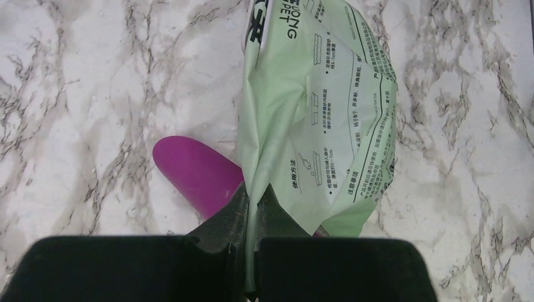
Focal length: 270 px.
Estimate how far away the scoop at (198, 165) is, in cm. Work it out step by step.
Physical size ≈ 5.0 cm
Edges: (176, 188), (214, 150)
Size in the image = √((214 - 176)² + (188 - 150)²) = 54 px
Depth = focal length · physical size / size in the image = 270 · 5.0 / 54 = 25.0 cm
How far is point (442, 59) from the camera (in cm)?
33.7
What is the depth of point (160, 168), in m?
0.271
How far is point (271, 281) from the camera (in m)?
0.031
